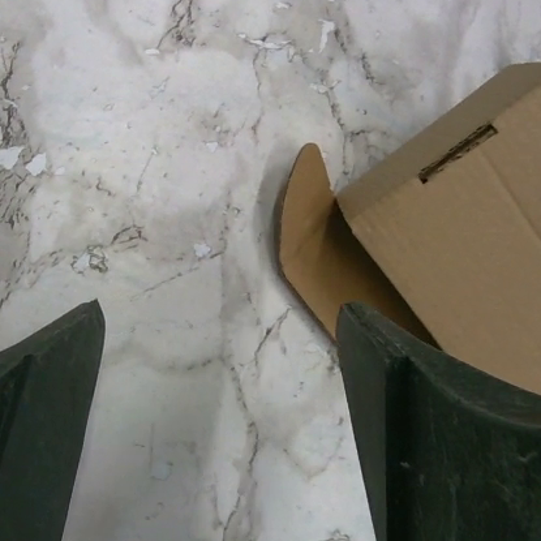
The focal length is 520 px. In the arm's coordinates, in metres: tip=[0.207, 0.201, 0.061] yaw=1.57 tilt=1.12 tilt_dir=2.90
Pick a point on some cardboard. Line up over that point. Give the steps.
Cardboard: at (507, 220)
Spot straight below the gripper: (162, 318)
Gap right in the picture ≈ 0.103 m
Gap up in the picture ≈ 0.033 m
Picture right, in the arm's axes = (cos(yaw), sin(yaw)) = (cos(1.57), sin(1.57)) = (0.001, 1.000)
Picture up, in the arm's axes = (-sin(yaw), cos(yaw)) = (-1.000, 0.001)
Move = gap right * picture right + gap up * picture up = 0.103 * (0.001, 1.000) + 0.033 * (-1.000, 0.001) = (-0.033, 0.103) m
Target = tip + move = (0.207, 0.201) + (-0.033, 0.103) = (0.174, 0.304) m
Length of the move = sqrt((-0.033)^2 + 0.103^2) = 0.108 m
Already lined up (within 0.02 m)? 0.108 >= 0.02, so no
